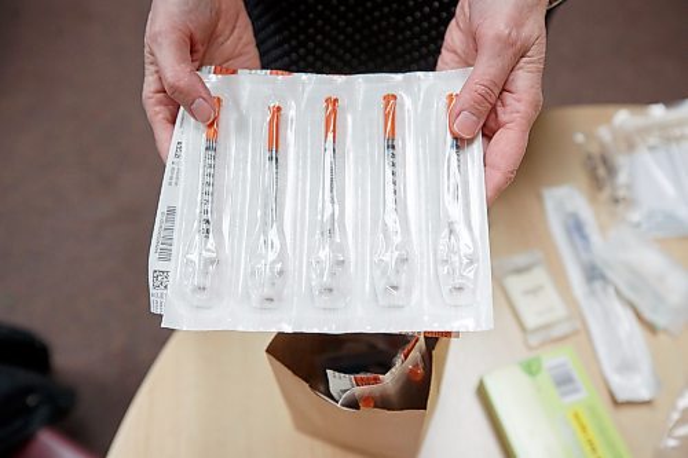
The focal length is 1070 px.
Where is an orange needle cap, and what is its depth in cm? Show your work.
Location: (273, 127)
Opposite edges: (271, 150), (275, 103)
Size in pixels = √((275 - 271)² + (150 - 103)²) = 47 px
Physical size ≈ 3.0 cm
Distance = focal length × physical size / size in pixels = 1070 × 3.0 / 47 = 68.3 cm
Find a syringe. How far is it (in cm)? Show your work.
Location: (392, 223)
Opposite edges: (390, 94), (395, 303)
Size in pixels = √((395 - 390)² + (303 - 94)²) = 209 px
Physical size ≈ 12.8 cm
Distance = focal length × physical size / size in pixels = 1070 × 12.8 / 209 = 65.5 cm
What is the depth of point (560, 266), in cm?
83.1
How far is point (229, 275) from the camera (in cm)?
65.4
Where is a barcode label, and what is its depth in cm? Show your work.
Location: (167, 235)
Opposite edges: (164, 262), (171, 205)
Size in pixels = √((171 - 164)² + (262 - 205)²) = 57 px
Physical size ≈ 3.5 cm
Distance = focal length × physical size / size in pixels = 1070 × 3.5 / 57 = 65.7 cm
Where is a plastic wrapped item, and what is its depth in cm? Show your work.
Location: (322, 208)
Opposite edges: (157, 213), (485, 202)
Size in pixels = √((485 - 157)² + (213 - 202)²) = 328 px
Physical size ≈ 20.3 cm
Distance = focal length × physical size / size in pixels = 1070 × 20.3 / 328 = 66.2 cm
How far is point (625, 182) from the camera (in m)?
0.870
